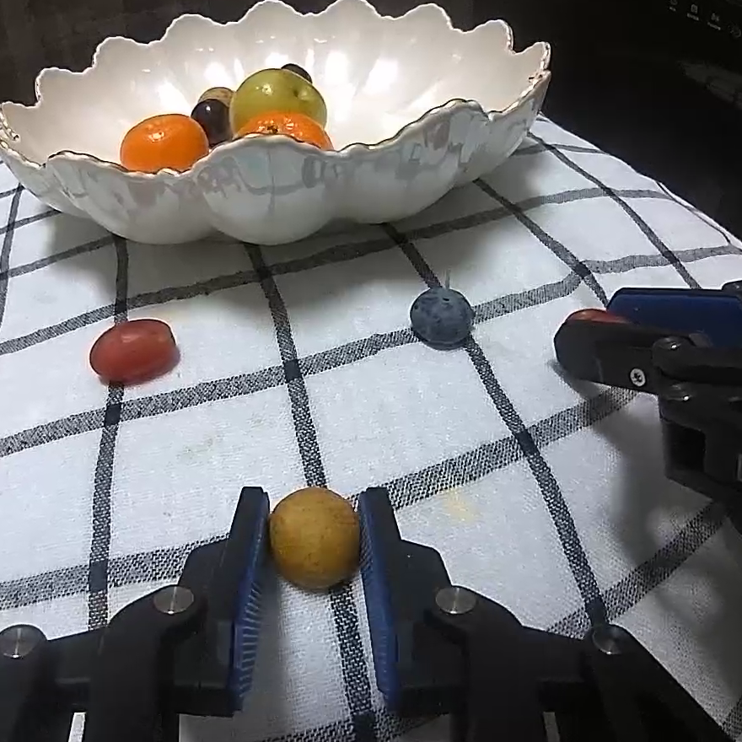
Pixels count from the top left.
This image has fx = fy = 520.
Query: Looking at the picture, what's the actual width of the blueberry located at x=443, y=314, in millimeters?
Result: 21 millimetres
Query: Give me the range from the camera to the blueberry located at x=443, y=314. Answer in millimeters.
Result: 163 millimetres
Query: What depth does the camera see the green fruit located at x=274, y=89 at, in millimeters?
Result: 219 millimetres
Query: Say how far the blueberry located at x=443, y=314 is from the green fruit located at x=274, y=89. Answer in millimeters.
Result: 141 millimetres
